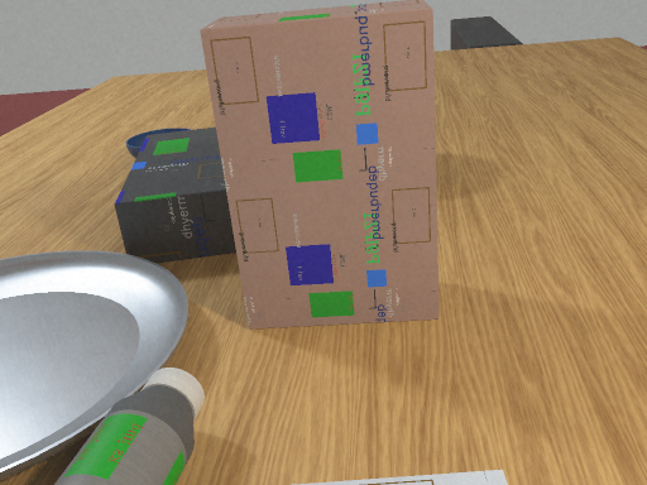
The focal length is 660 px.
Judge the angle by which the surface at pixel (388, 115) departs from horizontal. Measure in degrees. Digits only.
90
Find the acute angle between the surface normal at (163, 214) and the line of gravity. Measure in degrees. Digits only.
90
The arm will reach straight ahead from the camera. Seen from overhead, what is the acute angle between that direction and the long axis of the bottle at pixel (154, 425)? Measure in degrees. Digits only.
14
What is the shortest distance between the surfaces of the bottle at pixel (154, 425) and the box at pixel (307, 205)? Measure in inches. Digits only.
3.6
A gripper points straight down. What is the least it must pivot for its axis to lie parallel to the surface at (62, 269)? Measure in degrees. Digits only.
64
